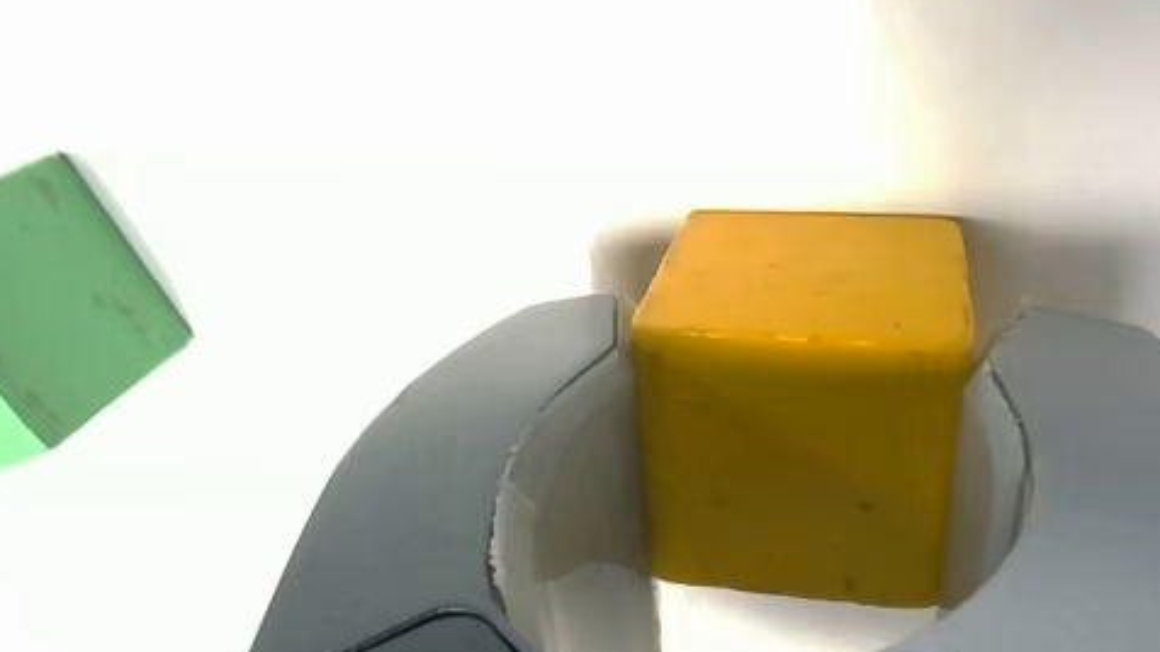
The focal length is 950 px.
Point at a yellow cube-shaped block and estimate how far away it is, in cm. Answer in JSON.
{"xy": [801, 405], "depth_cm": 10.9}
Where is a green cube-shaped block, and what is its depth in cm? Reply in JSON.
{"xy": [15, 322], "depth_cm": 15.1}
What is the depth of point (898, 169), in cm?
13.7
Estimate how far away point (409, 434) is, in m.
0.095
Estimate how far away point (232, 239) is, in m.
0.168
